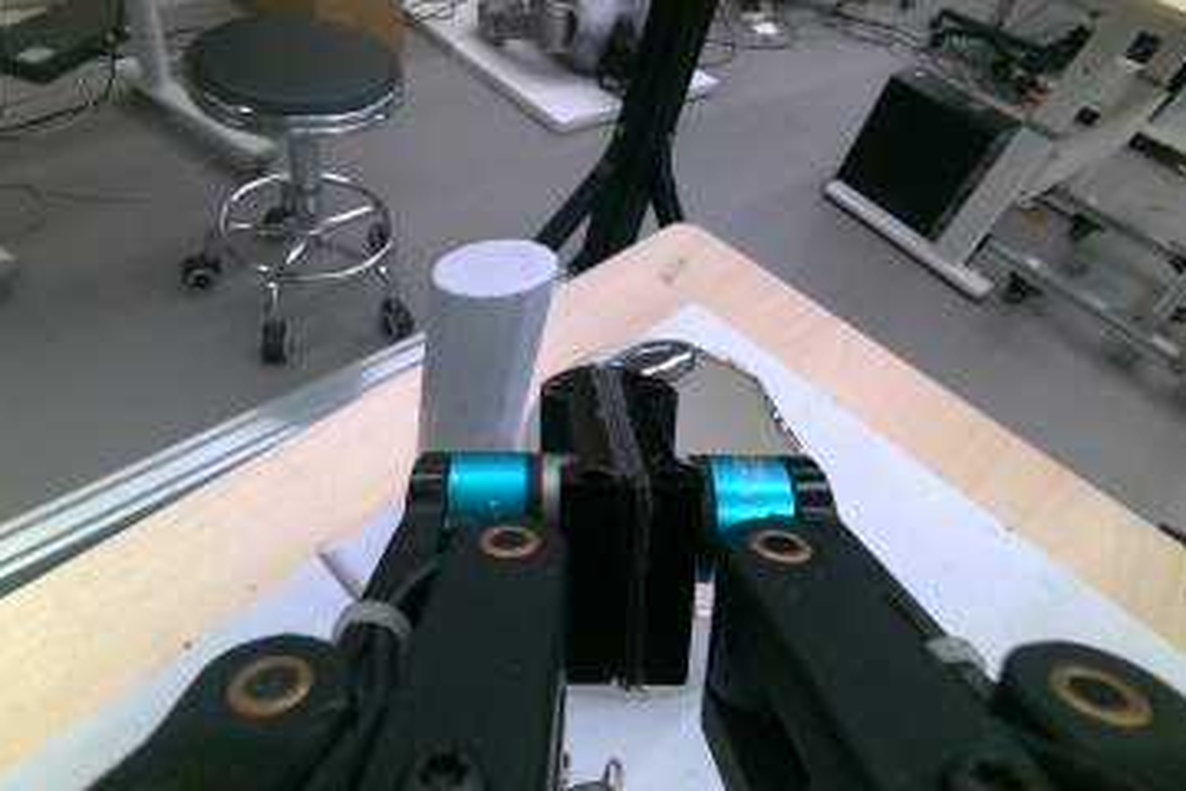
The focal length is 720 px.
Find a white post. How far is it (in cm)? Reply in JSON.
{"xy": [489, 354], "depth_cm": 11.7}
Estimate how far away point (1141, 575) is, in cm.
46.2
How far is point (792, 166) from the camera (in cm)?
202.7
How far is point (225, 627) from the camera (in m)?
0.319
